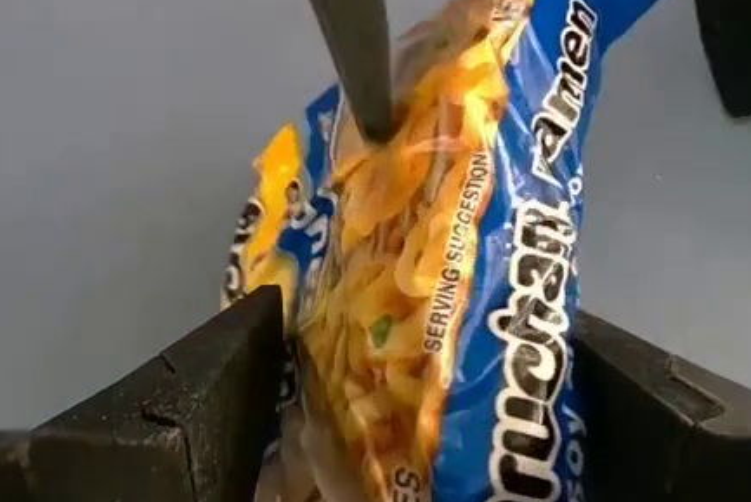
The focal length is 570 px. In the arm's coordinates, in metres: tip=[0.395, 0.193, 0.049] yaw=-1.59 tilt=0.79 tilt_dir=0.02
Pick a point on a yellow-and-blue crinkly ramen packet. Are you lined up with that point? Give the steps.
Yellow-and-blue crinkly ramen packet: at (411, 233)
Spot straight below the gripper: (408, 315)
Gap right in the picture ≈ -0.002 m
Gap up in the picture ≈ 0.001 m
Picture right, in the arm's axes = (cos(yaw), sin(yaw)) = (cos(-1.59), sin(-1.59)) = (-0.019, -1.000)
Picture up, in the arm's axes = (-sin(yaw), cos(yaw)) = (1.000, -0.019)
Move = gap right × picture right + gap up × picture up = -0.002 × (-0.019, -1.000) + 0.001 × (1.000, -0.019) = (0.001, 0.002) m
Goal = tip + move = (0.395, 0.193) + (0.001, 0.002) = (0.396, 0.195) m
Length of the move = √(0.001² + 0.002²) = 0.002 m
Lined up (within 0.02 m)? 0.002 < 0.02, so yes
